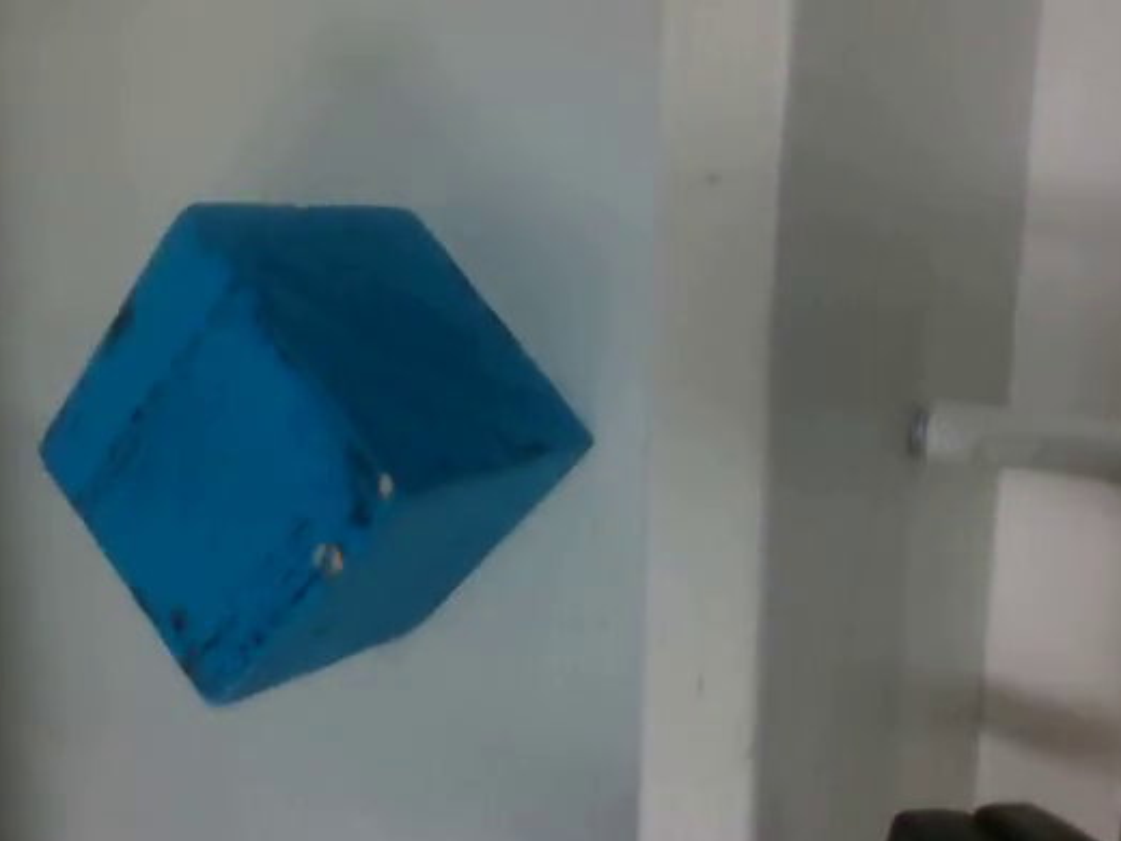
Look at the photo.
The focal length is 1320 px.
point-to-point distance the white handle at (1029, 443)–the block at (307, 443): 9 centimetres.
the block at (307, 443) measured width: 7 centimetres.
